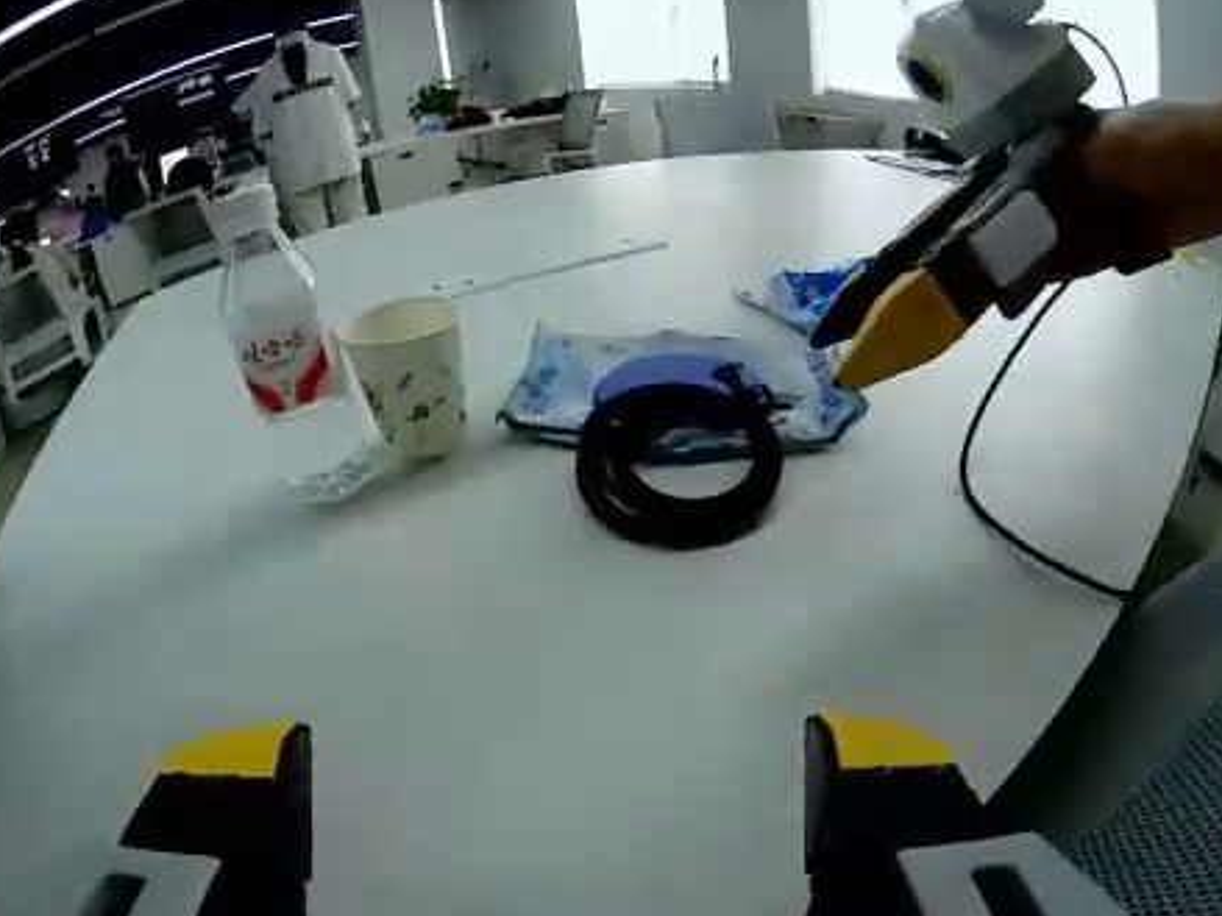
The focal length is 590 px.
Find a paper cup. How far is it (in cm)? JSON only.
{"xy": [402, 346], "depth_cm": 28.7}
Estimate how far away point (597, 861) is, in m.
0.156
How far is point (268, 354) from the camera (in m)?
0.258
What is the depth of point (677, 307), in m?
0.482
